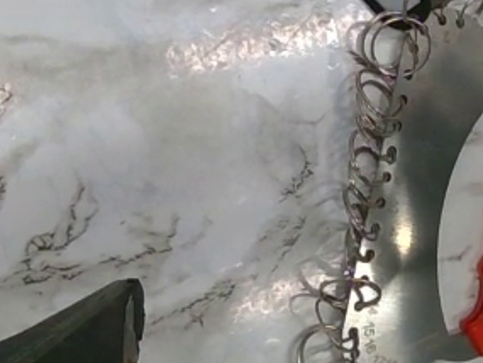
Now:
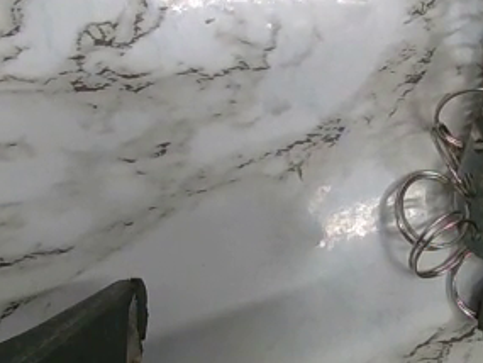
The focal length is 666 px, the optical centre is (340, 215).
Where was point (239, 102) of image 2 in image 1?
[150, 277]
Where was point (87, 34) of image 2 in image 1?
[32, 244]
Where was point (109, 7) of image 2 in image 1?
[47, 223]
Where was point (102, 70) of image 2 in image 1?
[44, 267]
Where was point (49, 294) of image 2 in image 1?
out of view
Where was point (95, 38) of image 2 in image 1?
[38, 245]
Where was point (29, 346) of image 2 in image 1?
on the gripper
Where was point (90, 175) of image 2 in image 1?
hidden
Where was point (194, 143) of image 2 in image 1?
hidden
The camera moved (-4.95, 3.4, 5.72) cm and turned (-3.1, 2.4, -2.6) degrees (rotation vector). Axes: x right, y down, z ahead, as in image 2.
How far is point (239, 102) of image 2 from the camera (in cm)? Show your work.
In image 1: (150, 277)
Lens distortion: small
Without the rotation = (150, 277) rotated by (3.1, -2.4, 2.6) degrees = (118, 232)
Disparity in y = 232 - 102 = 130 px
Pixels from centre = 232 - 215 = 17 px
Depth = (focal length × move down - pixels from centre × move ahead) / disparity = (666 × 3.4 - 17 × 5.72) / 130 = (2264.4 - 97.24) / 130 = 2167.16 / 130 = 16.7 cm
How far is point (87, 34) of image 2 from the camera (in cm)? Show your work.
In image 1: (32, 244)
Lens distortion: small
Without the rotation = (32, 244) rotated by (3.1, -2.4, 2.6) degrees = (-3, 193)
Disparity in y = 193 - 34 = 159 px
Pixels from centre = 193 - 215 = -22 px
Depth = (focal length × move down - pixels from centre × move ahead) / disparity = (666 × 3.4 - (-22) × 5.72) / 159 = (2264.4 - (-125.84)) / 159 = 2390.24 / 159 = 15.0 cm
